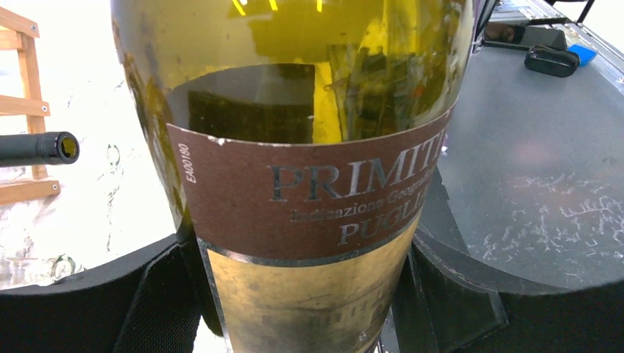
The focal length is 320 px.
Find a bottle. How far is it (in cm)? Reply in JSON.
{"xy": [51, 148], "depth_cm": 26.7}
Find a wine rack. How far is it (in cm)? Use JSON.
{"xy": [18, 29], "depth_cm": 39.2}
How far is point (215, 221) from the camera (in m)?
0.066
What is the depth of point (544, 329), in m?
0.051
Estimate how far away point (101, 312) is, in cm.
6.3
